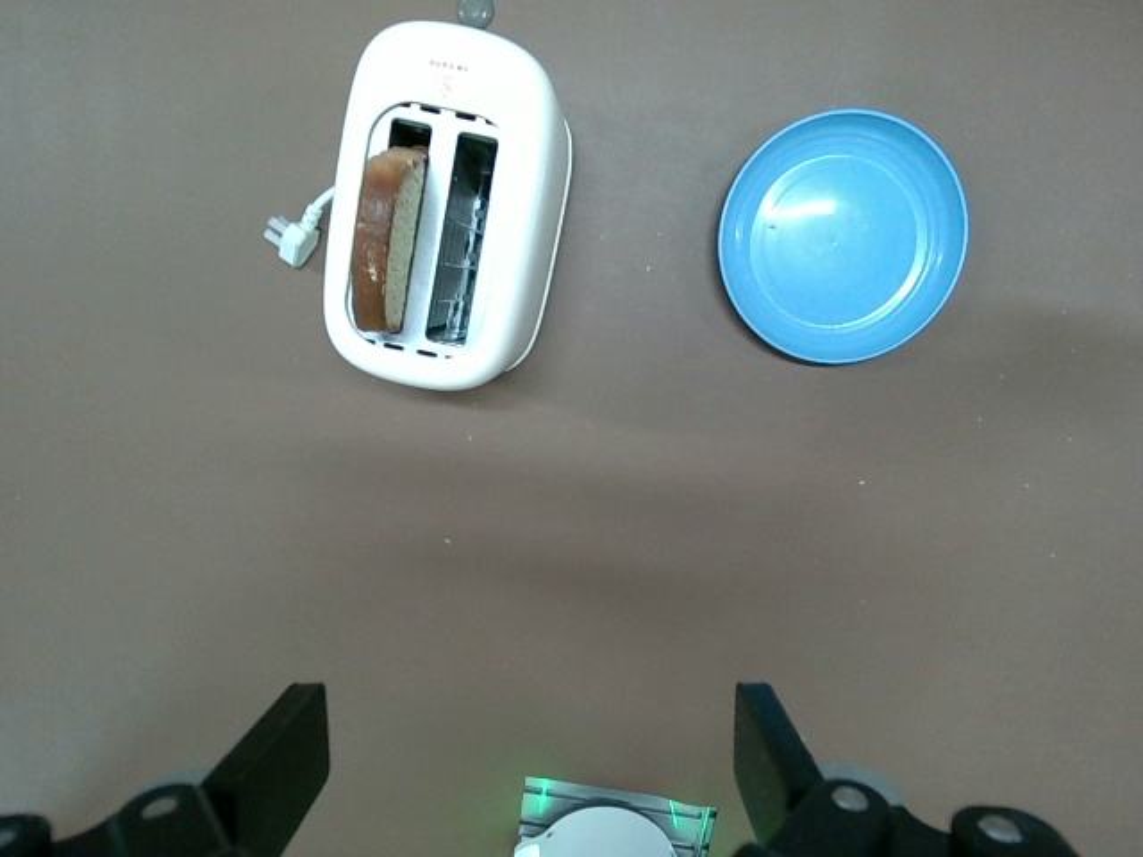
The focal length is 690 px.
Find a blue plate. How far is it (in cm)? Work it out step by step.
Location: (843, 231)
Opposite edges: (751, 328), (935, 143)
Size in pixels = √((935 - 751)² + (328 - 143)²) = 261 px
Actual size ≈ 19.8 cm
Depth = focal length × actual size / size in pixels = 690 × 19.8 / 261 = 52.3 cm
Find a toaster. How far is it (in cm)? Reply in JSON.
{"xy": [450, 90], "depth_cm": 41.0}
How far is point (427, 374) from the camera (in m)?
0.447
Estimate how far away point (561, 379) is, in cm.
60.7
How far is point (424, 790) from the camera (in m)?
0.702
